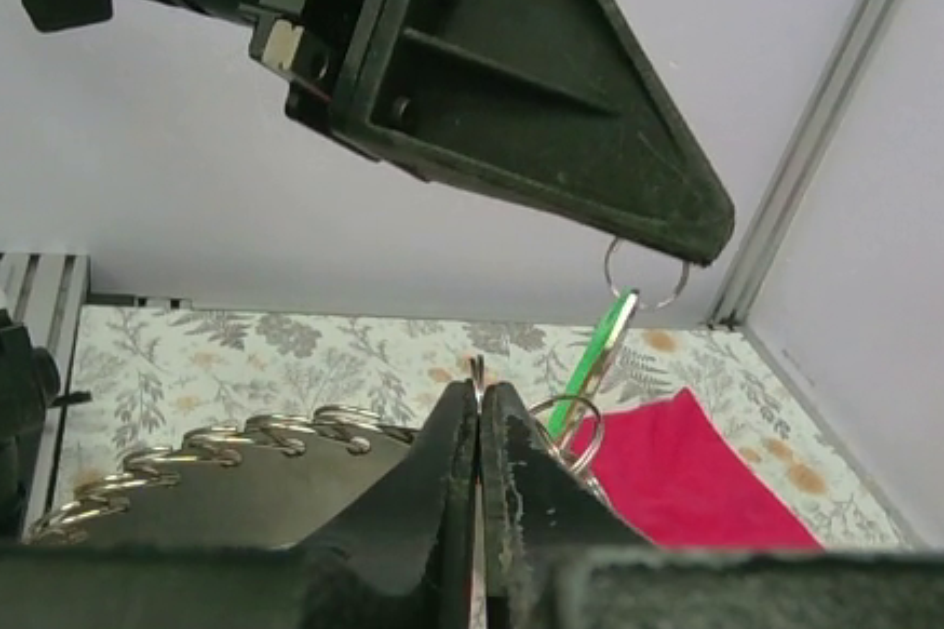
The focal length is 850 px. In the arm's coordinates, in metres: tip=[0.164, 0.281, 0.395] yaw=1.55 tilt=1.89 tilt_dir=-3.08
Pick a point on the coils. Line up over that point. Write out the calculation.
Coils: at (221, 448)
Going straight down, the gripper lands: below the image
Offset right in the image: about -0.044 m
Offset up in the image: about -0.001 m
Image right, in the arm's axes = (cos(yaw), sin(yaw)) = (cos(1.55), sin(1.55)) = (0.021, 1.000)
Image up, in the arm's axes = (-sin(yaw), cos(yaw)) = (-1.000, 0.021)
Move = offset right * image right + offset up * image up = -0.044 * (0.021, 1.000) + (-0.001) * (-1.000, 0.021) = (0.000, -0.044) m
Goal = tip + move = (0.164, 0.281) + (0.000, -0.044) = (0.164, 0.237) m
Distance to move = sqrt(0.000^2 + (-0.044)^2) = 0.044 m
Lined up before moving (within 0.02 m)? 0.044 >= 0.02, so no
